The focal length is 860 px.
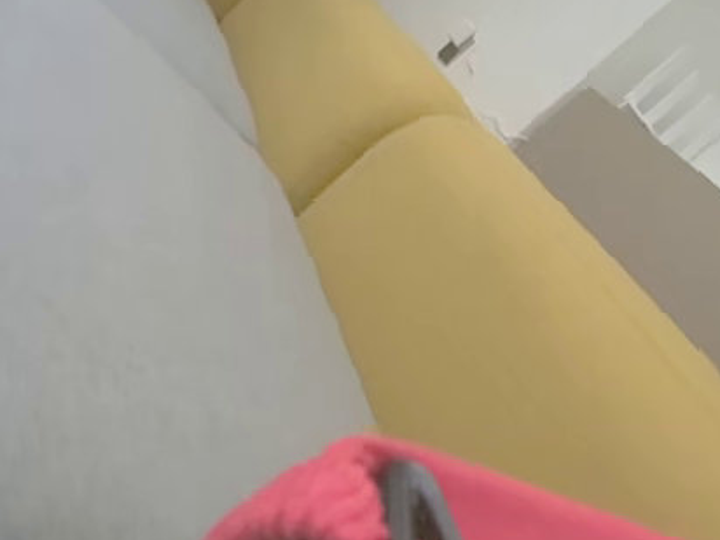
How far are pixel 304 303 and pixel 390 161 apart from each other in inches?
20.07

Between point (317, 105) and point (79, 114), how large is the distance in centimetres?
94.9

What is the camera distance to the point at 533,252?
1126 mm

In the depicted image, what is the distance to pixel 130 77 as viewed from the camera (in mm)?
1118

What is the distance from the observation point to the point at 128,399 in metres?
0.544

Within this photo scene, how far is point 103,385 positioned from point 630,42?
1.532 metres

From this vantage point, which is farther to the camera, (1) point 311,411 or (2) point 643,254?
(2) point 643,254

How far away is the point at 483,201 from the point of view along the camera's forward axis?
1.263 metres

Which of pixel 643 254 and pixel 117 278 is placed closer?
pixel 117 278

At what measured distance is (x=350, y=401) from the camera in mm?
915

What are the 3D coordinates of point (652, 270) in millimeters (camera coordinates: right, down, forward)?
(465, 2, 1377)

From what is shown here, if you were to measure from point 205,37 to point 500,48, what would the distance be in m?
0.698

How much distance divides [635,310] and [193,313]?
1.798ft

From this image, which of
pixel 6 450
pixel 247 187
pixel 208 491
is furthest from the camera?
pixel 247 187

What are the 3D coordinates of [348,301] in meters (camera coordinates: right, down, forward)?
(-0.017, 0.049, 1.297)

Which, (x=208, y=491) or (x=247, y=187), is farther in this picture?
(x=247, y=187)

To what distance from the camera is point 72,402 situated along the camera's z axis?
50.2cm

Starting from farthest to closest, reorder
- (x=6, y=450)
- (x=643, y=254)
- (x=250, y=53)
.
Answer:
(x=250, y=53) → (x=643, y=254) → (x=6, y=450)

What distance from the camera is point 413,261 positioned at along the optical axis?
1.263 meters

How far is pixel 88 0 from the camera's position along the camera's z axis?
1253 mm

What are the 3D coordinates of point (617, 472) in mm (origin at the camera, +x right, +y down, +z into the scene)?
(250, 196, 808)

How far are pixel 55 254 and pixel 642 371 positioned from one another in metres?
0.597

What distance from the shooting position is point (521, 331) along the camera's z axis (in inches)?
40.24
